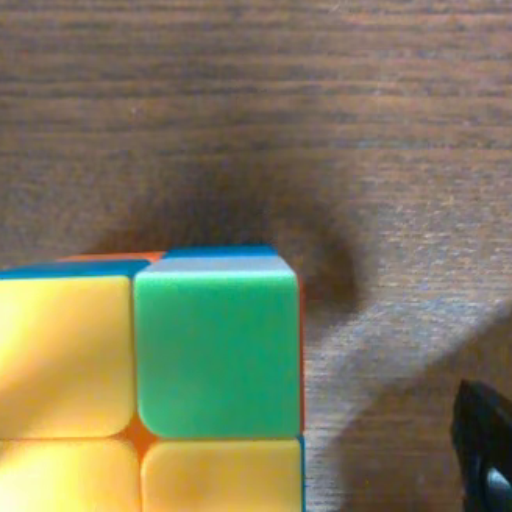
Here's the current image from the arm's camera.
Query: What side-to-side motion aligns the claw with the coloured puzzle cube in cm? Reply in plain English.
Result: With respect to the gripper tips, the lateral displacement of the coloured puzzle cube is 1.3 centimetres left.
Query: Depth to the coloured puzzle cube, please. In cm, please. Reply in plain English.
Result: The coloured puzzle cube lies at roughly 7.6 centimetres from the camera.
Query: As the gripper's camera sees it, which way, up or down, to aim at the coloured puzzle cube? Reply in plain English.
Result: Aiming the end effector at the coloured puzzle cube requires, in the camera image, a move up.
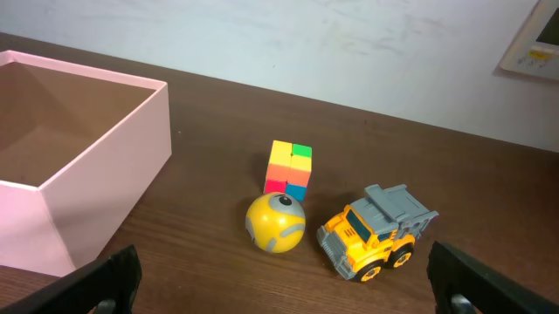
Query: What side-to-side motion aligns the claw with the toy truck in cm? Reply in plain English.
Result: With respect to the gripper tips, the lateral displacement of the toy truck is 8.0 centimetres right.
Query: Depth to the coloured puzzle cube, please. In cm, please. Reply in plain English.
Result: The coloured puzzle cube lies at roughly 32.4 centimetres from the camera.
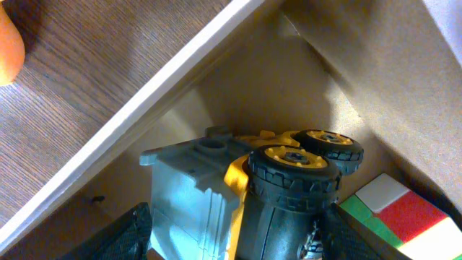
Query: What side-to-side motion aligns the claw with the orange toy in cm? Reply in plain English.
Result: With respect to the gripper tips, the lateral displacement of the orange toy is 11.7 centimetres left.
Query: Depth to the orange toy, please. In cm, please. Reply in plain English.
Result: The orange toy lies at roughly 12.5 centimetres from the camera.
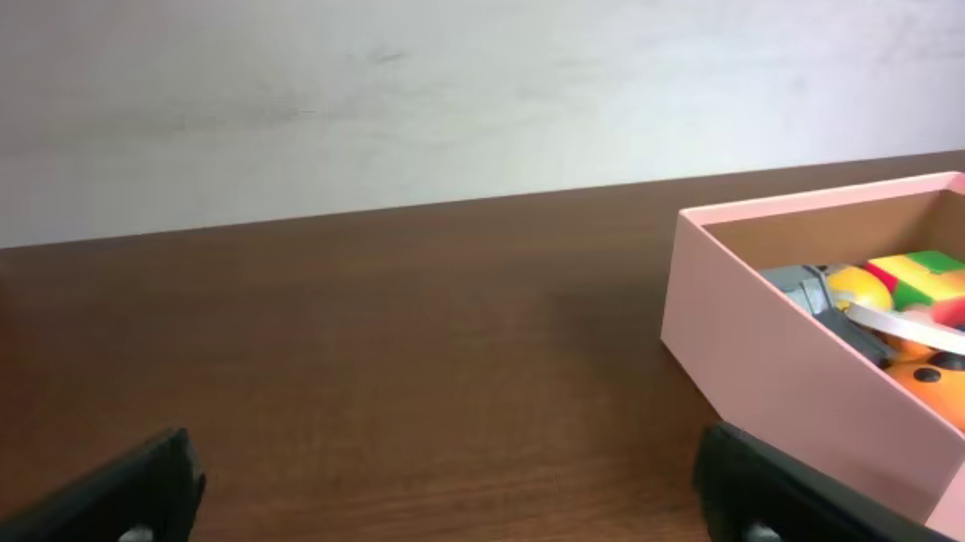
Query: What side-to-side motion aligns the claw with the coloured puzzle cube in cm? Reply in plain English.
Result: With respect to the gripper tips, the lateral displacement of the coloured puzzle cube is 29.4 centimetres right.
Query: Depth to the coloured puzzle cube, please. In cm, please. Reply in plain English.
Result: The coloured puzzle cube lies at roughly 32.4 centimetres from the camera.
